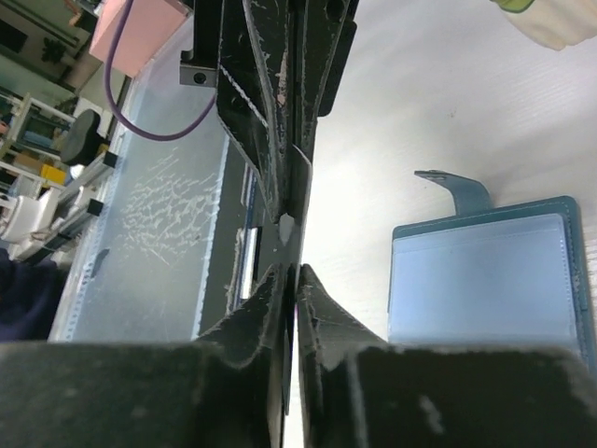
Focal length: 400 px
The depth at point (x=542, y=385) is 0.032m.
The range from the camera to point (x=354, y=227) is 0.299m.
Point (x=395, y=105) sits 0.315m from the camera.
Taking depth into account, point (x=395, y=105) and point (x=251, y=176) are 0.168m apart.
The depth of point (x=251, y=176) is 0.420m.
A string stretched from point (x=465, y=77) to point (x=506, y=65) would measure 0.027m.
Of point (x=465, y=77) and point (x=197, y=189), the camera is farther from point (x=197, y=189).
